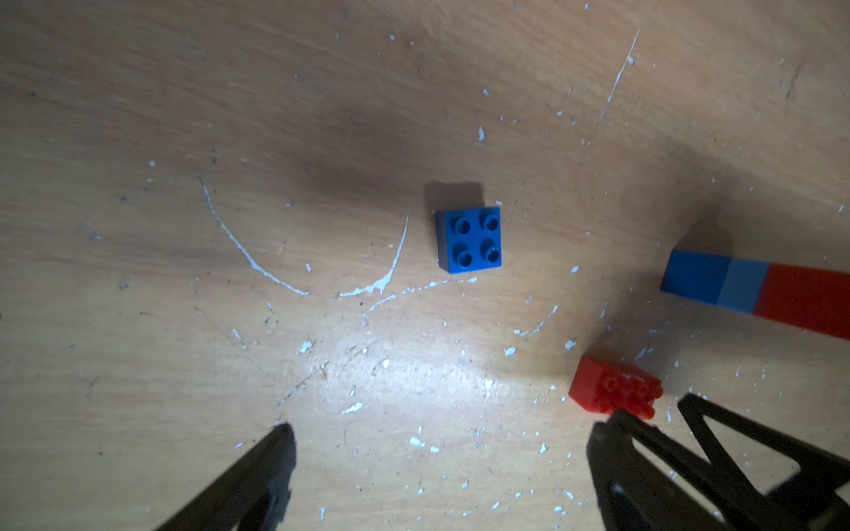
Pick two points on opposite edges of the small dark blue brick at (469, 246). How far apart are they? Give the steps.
Physical span ≈ 3.1 cm
Opposite edges: (467, 209), (472, 271)
Span in pixels = √((472 - 467)² + (271 - 209)²) = 62 px
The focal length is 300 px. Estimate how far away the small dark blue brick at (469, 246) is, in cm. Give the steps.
Depth = focal length · physical span / span in pixels = 300 · 3.1 / 62 = 15.0 cm
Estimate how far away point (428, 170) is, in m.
0.167
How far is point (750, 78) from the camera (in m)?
0.227
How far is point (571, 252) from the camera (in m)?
0.207
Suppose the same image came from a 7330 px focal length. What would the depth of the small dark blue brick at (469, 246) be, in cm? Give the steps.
Depth = focal length · physical span / span in pixels = 7330 · 3.1 / 62 = 366.5 cm
